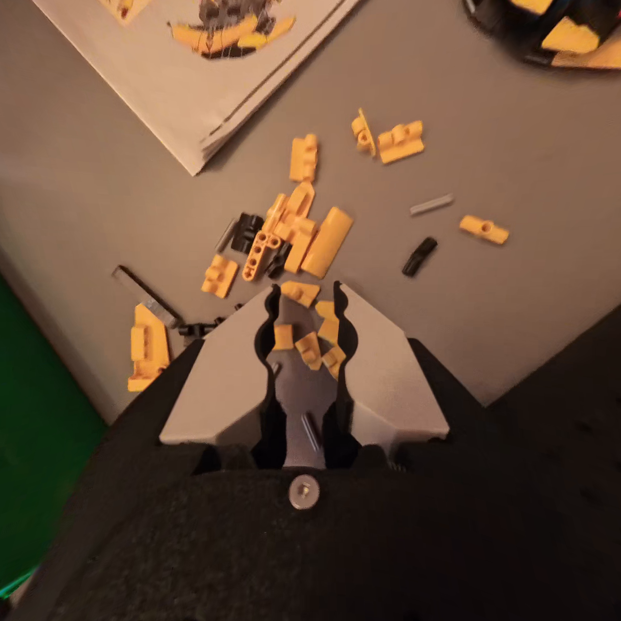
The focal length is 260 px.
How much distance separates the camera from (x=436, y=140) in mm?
151

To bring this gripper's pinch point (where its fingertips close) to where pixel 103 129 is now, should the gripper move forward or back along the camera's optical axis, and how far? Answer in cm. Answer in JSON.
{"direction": "forward", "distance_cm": 1.9}

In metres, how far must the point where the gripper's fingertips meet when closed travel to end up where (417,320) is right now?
0.07

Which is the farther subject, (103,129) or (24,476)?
(103,129)

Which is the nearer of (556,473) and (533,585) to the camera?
(533,585)

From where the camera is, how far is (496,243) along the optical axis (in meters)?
0.15

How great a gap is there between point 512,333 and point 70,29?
1.100 ft

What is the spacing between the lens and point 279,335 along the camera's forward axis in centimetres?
16.0

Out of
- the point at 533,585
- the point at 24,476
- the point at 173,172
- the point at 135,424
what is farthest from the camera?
the point at 173,172

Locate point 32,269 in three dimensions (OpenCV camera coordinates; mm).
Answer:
(-194, -29, 182)

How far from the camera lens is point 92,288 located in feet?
0.58

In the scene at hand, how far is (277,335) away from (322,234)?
0.07 m

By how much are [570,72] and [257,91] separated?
0.568 feet

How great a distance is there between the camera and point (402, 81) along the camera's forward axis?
15.1cm

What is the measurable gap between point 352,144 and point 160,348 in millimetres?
175

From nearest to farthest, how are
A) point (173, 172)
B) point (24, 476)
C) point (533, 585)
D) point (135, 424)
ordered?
point (533, 585)
point (135, 424)
point (24, 476)
point (173, 172)

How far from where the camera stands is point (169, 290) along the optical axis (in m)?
0.17

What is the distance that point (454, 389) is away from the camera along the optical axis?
0.07m

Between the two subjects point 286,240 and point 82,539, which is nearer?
point 82,539

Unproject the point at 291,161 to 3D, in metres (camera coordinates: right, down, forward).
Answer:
(-0.012, -0.090, 0.157)

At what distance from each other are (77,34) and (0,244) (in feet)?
0.49

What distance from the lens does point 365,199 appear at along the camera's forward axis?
15.6 cm

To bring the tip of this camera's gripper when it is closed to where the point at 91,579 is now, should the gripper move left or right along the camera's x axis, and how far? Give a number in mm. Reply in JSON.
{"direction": "left", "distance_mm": 33}

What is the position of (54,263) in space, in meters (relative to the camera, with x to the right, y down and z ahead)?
(-0.177, -0.032, 0.180)

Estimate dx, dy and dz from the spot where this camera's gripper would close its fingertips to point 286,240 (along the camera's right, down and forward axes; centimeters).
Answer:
(-1.5, -2.8, 0.4)

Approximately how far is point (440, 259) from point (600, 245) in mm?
84

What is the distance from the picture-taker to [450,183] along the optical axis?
0.15 m
